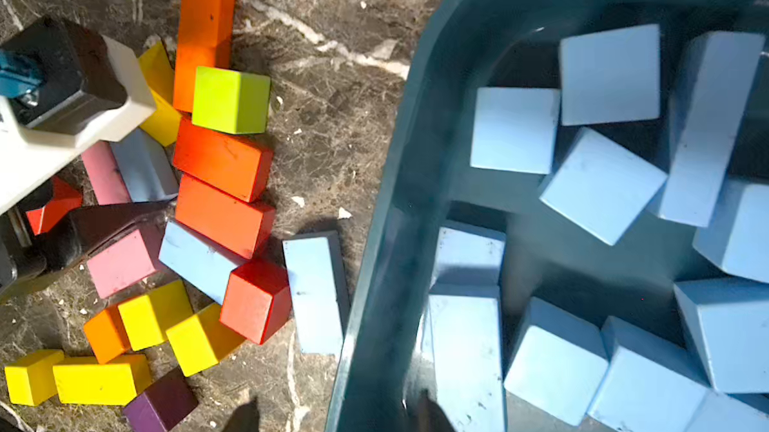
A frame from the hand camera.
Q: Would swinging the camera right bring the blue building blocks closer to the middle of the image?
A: Yes.
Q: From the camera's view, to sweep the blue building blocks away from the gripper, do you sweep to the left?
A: No.
